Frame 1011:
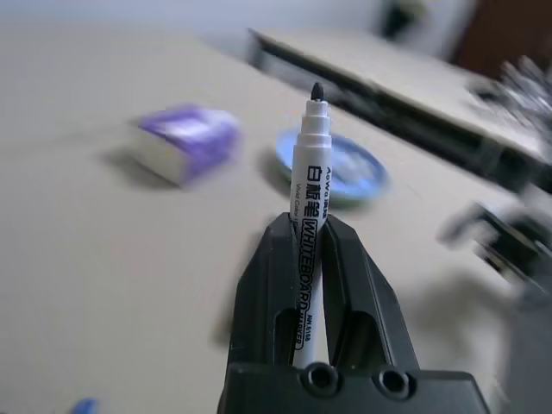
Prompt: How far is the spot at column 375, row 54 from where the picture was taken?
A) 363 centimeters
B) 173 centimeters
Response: B

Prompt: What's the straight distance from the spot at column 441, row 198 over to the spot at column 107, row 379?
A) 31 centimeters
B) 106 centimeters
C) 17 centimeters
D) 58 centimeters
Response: D

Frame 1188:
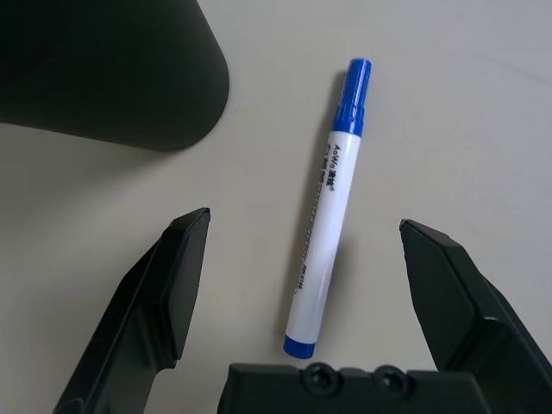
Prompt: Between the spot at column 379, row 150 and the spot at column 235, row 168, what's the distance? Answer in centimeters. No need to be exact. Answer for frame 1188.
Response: 6 centimeters

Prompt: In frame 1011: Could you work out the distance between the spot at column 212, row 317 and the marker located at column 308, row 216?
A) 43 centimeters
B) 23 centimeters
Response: B

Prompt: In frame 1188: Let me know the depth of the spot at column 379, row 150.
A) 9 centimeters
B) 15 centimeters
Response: B

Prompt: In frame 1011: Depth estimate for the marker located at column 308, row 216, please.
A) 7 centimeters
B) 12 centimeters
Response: B

